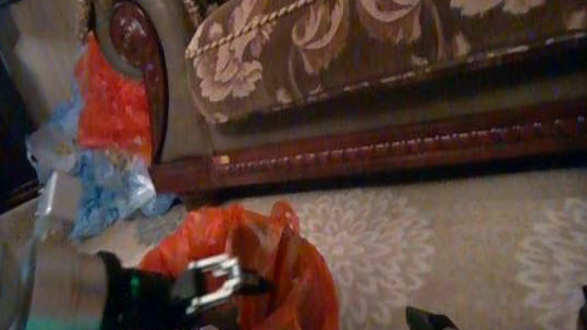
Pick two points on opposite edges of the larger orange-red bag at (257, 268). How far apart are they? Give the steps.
Physical size: about 24.8 cm
Edge pixels: (187, 215), (337, 329)
Size in the image = sqrt((337 - 187)^2 + (329 - 215)^2) = 188 px
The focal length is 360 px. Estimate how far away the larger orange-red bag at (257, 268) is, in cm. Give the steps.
Depth = focal length * physical size / size in the image = 360 * 24.8 / 188 = 47.5 cm
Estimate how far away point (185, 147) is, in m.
1.111
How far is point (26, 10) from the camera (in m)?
2.048
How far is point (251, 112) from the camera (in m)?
0.904
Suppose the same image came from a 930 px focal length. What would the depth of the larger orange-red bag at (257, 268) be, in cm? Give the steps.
Depth = focal length * physical size / size in the image = 930 * 24.8 / 188 = 122.7 cm
